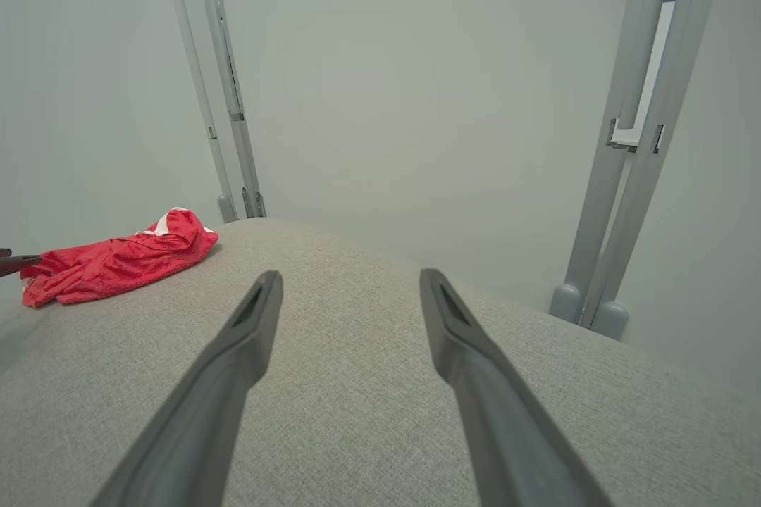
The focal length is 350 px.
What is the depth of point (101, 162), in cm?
94.2
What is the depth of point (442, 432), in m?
0.223
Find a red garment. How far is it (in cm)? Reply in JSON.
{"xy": [83, 273], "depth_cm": 43.4}
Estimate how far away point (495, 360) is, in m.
0.075
